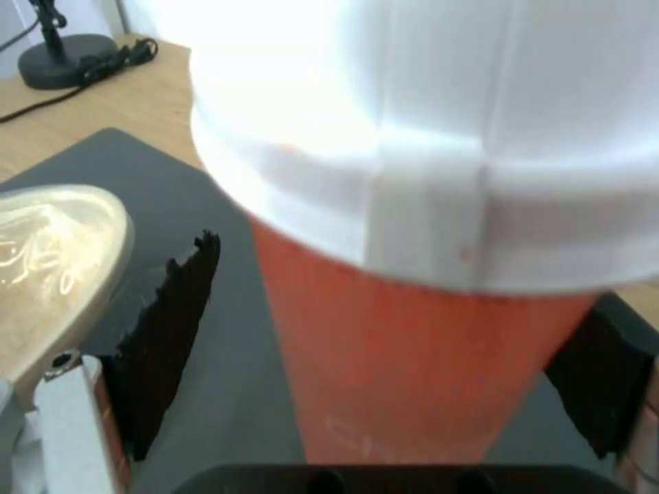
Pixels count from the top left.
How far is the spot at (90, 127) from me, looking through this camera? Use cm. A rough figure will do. Somewhere near 42 cm.
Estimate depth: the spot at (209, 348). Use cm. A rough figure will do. Around 22 cm.
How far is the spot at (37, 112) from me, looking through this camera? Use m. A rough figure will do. The camera is 0.45 m from the spot at (37, 112).
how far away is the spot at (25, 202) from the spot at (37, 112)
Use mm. The distance is about 336 mm.
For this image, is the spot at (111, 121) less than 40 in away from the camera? yes
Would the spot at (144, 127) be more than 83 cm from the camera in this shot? no
